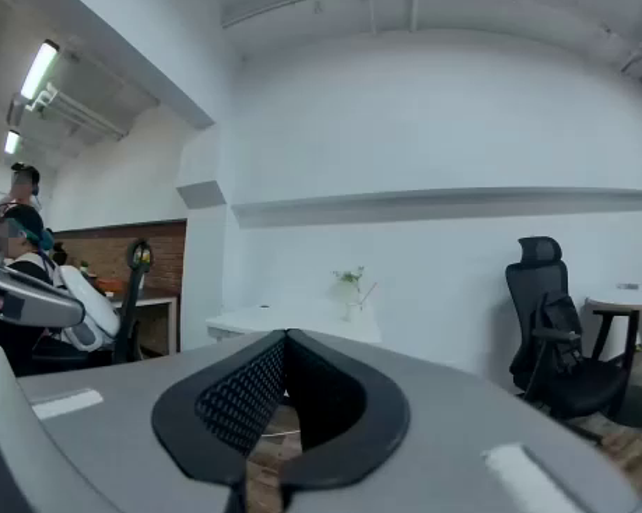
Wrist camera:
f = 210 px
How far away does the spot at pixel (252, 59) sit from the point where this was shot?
approximately 1.5 metres

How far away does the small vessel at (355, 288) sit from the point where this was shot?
approximately 1.4 metres

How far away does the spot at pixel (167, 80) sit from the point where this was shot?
approximately 0.9 metres

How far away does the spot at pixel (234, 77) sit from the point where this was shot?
approximately 1.5 metres

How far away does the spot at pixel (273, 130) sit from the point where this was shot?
approximately 1.4 metres

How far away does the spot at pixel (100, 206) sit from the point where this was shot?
approximately 1.9 metres

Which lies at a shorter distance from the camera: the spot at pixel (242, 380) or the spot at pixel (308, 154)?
the spot at pixel (242, 380)

